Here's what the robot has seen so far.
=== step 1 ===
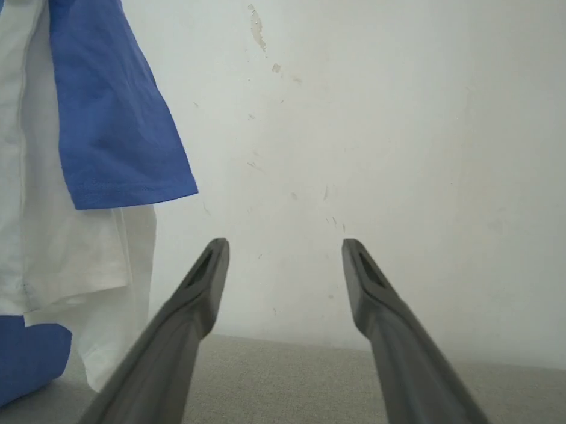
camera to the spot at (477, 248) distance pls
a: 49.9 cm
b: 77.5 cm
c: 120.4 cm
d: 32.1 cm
a
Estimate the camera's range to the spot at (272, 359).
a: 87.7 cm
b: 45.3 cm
b
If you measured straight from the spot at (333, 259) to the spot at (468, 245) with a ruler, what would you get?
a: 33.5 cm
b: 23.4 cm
b
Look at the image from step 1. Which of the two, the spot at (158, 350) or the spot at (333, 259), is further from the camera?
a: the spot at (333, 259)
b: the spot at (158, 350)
a
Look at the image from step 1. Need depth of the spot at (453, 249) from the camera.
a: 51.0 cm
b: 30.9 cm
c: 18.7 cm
a
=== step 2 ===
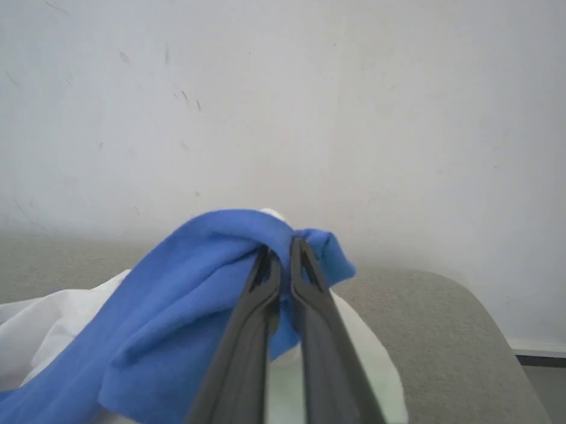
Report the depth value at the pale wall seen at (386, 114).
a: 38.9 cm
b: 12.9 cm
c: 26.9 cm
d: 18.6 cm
a
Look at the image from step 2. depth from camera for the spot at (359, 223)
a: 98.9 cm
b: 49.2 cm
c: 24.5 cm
b
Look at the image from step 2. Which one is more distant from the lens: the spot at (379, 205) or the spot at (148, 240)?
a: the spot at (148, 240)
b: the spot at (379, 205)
a
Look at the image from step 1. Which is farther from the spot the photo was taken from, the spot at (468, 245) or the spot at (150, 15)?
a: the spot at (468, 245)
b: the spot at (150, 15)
b
